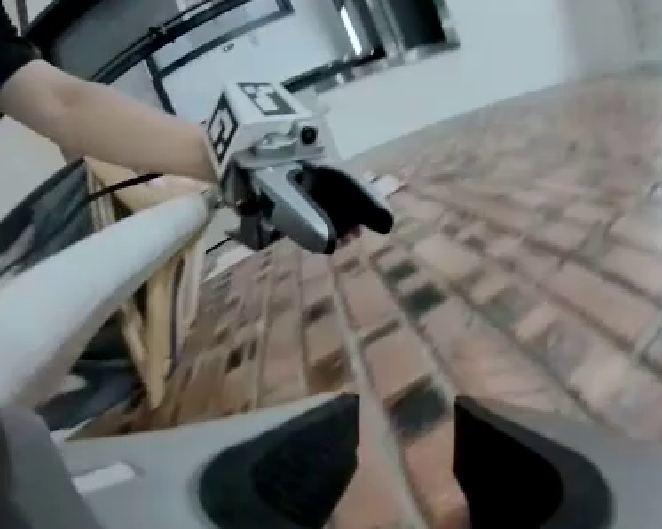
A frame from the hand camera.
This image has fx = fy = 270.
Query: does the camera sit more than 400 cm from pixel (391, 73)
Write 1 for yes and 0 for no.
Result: 0
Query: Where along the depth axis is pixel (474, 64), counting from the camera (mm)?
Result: Its depth is about 1821 mm.
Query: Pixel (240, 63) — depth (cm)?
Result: It's roughly 198.4 cm from the lens.
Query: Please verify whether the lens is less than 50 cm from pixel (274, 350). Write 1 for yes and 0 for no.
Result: 1
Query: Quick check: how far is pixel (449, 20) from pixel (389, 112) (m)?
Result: Roughly 1.060 m.
